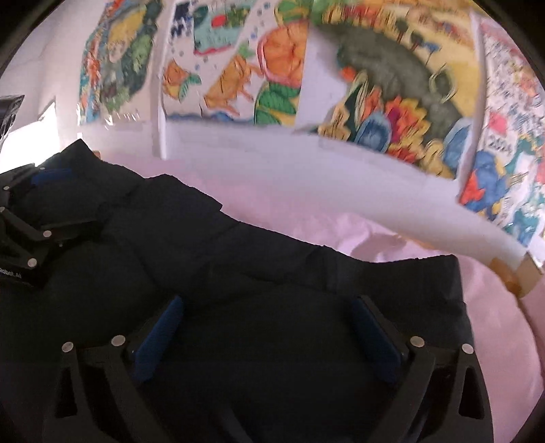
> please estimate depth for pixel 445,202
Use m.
About 0.235 metres from the camera.
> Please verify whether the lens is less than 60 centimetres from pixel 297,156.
yes
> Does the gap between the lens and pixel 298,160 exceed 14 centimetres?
yes
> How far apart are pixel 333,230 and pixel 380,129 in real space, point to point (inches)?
It comes to 6.3 inches.
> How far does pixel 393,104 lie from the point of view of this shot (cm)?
About 20.3 centimetres.
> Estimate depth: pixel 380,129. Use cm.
23.0 centimetres, roughly.
